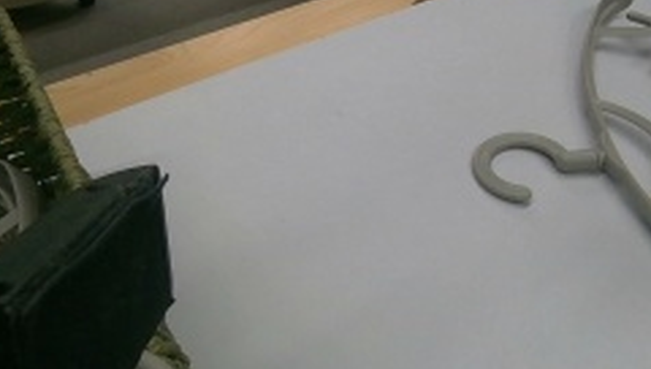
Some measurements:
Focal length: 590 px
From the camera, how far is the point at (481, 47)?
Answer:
0.483m
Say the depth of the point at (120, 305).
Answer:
0.081m
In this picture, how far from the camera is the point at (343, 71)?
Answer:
0.461m
